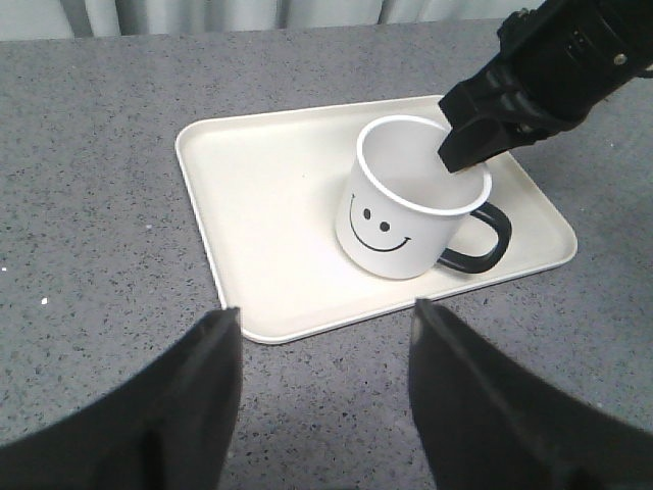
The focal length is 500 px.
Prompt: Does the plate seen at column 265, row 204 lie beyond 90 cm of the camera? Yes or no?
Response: No

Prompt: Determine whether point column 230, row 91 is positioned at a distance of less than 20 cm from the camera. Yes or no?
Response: No

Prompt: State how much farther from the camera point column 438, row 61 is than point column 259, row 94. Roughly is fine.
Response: Approximately 10 cm.

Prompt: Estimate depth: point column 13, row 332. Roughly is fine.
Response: The camera is 30 cm from point column 13, row 332.

